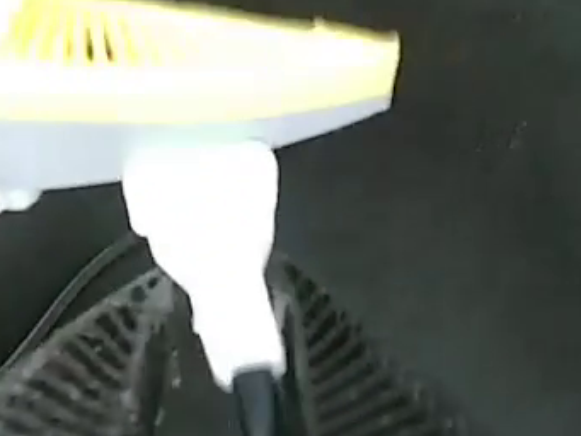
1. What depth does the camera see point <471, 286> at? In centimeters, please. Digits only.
29.2
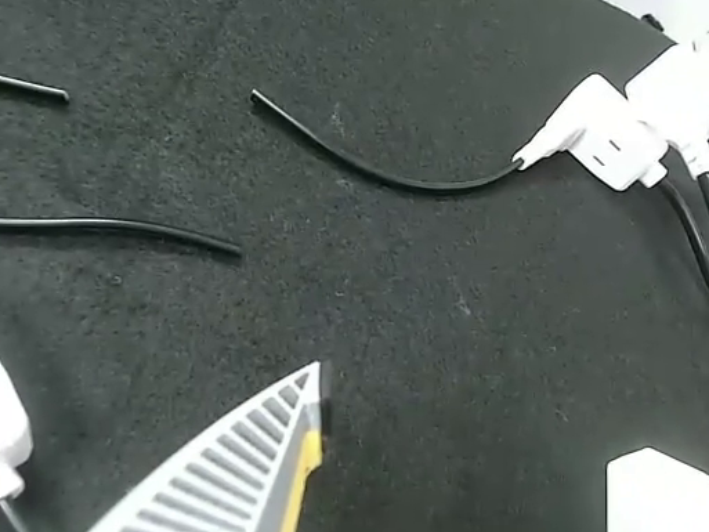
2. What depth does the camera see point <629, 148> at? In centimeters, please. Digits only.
27.9
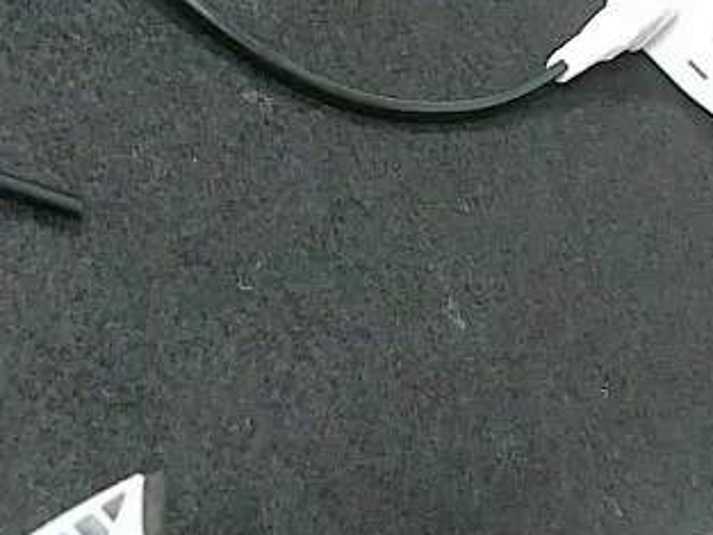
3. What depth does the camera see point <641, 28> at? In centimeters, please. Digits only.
28.3
